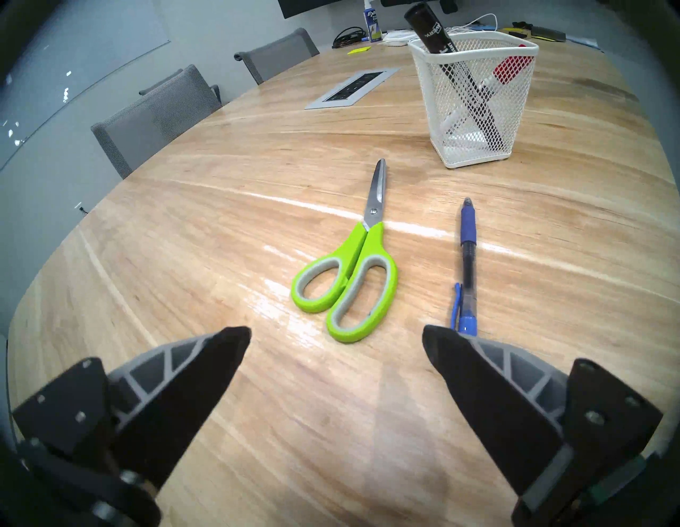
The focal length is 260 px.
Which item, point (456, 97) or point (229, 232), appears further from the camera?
point (229, 232)

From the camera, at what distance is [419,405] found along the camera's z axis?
0.434ft

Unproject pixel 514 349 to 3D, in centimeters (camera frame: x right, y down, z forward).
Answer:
(5.4, 2.7, 7.2)

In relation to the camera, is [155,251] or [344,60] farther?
[344,60]

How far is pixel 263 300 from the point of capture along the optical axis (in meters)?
0.209

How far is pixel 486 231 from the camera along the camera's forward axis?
194 millimetres

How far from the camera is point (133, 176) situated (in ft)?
2.010

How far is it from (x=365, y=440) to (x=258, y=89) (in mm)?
1057

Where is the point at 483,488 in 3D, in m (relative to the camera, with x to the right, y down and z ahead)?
(0.069, 0.107, 0.098)

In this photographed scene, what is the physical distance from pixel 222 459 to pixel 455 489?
13.2 centimetres

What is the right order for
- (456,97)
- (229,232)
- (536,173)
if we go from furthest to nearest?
(229,232)
(536,173)
(456,97)

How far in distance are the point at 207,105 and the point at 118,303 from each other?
927 mm

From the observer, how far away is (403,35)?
88.7 centimetres

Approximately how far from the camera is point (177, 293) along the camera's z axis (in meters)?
0.246

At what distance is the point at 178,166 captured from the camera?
517 mm

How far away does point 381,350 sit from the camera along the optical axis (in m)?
0.158

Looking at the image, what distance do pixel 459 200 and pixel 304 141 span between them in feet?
0.891

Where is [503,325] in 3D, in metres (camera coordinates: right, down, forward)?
(0.100, 0.038, 0.146)

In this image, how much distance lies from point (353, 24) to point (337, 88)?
1001 millimetres

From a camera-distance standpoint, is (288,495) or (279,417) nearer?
(288,495)

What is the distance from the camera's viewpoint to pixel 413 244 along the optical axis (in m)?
0.205

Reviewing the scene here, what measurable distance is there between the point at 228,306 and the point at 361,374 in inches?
5.05

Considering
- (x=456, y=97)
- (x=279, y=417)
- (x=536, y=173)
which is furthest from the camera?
(x=536, y=173)
